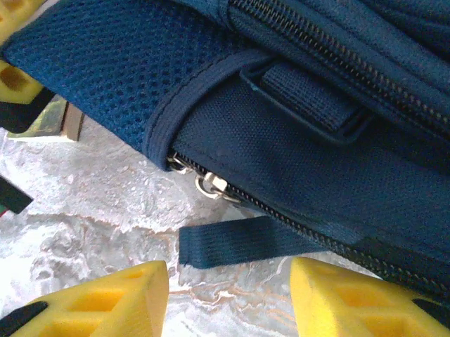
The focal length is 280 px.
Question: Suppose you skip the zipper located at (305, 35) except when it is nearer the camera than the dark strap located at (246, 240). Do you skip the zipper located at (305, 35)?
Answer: no

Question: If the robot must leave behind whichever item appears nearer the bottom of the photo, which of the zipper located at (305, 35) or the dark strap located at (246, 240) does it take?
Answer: the zipper

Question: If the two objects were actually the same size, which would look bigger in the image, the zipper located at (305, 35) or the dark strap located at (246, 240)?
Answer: the zipper

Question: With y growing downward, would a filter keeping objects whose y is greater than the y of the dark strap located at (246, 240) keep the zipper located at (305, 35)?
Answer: no

